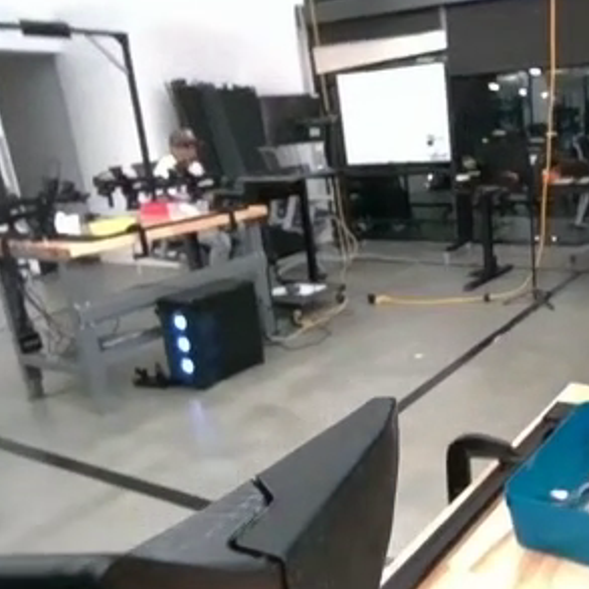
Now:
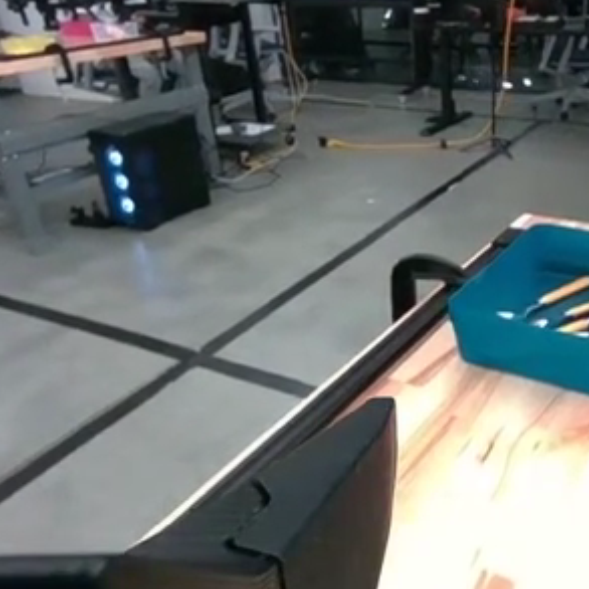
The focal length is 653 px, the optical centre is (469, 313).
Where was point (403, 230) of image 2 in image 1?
[450, 383]
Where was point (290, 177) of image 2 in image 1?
[340, 334]
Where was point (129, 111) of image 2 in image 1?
[195, 280]
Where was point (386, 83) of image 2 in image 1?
[431, 241]
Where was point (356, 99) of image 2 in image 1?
[403, 257]
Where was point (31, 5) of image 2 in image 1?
[117, 189]
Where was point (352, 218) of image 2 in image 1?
[400, 372]
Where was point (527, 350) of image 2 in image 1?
[584, 535]
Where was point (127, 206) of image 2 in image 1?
[187, 366]
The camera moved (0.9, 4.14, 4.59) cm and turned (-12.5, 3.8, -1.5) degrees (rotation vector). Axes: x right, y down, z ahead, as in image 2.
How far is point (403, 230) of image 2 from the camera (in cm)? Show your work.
Same point in image 1: (450, 383)
Lens distortion: small
With the camera's turn undone = (450, 383) rotated by (12.5, -3.8, 1.5) degrees = (406, 239)
Parallax in y = 239 − 230 = 9 px, too small to triangulate
Depth ≈ 313.7 cm
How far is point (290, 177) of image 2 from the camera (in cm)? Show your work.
Same point in image 1: (340, 334)
Lens distortion: small
With the camera's turn undone = (340, 334) rotated by (12.5, -3.8, 1.5) degrees = (293, 185)
Parallax in y = 185 − 177 = 8 px, too small to triangulate
Depth ≈ 390.1 cm
